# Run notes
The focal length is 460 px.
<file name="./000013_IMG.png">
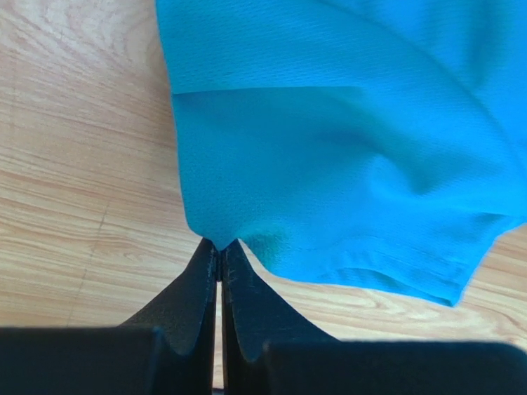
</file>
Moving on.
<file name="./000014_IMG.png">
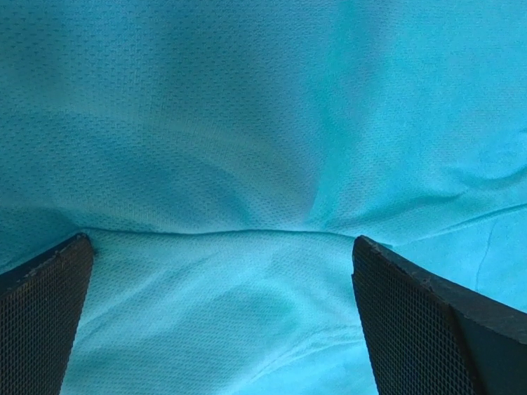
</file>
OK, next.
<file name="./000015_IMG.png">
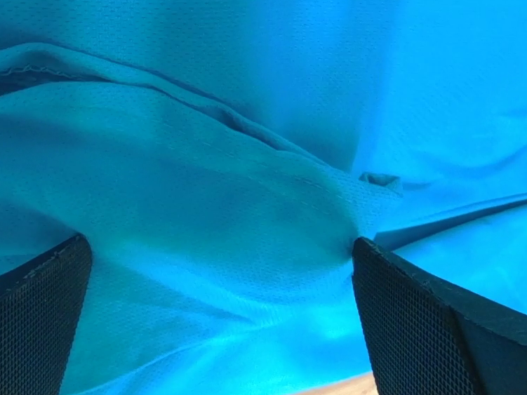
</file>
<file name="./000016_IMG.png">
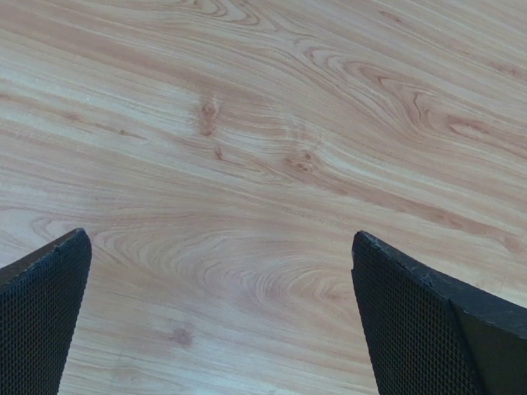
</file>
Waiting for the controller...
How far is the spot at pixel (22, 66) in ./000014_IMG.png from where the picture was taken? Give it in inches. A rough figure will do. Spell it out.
Four inches.
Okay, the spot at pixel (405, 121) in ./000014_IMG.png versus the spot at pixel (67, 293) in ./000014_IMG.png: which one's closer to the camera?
The spot at pixel (67, 293) in ./000014_IMG.png.
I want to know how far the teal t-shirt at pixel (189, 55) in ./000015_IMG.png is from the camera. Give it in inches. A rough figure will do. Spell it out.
Five inches.
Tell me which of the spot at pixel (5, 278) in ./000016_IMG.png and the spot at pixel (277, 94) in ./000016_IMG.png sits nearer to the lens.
The spot at pixel (5, 278) in ./000016_IMG.png.
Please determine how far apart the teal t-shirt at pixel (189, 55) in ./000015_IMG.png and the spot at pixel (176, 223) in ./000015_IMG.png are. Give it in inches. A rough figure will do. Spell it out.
Two inches.
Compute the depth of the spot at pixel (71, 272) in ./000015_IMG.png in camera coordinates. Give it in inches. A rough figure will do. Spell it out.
Five inches.
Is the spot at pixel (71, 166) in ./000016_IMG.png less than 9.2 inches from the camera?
Nope.
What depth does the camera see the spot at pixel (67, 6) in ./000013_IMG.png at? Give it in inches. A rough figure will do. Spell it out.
Five inches.
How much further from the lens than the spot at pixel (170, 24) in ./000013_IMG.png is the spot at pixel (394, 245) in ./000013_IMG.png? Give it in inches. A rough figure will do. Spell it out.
Two inches.
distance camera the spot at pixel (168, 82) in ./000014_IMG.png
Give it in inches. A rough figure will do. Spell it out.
Five inches.
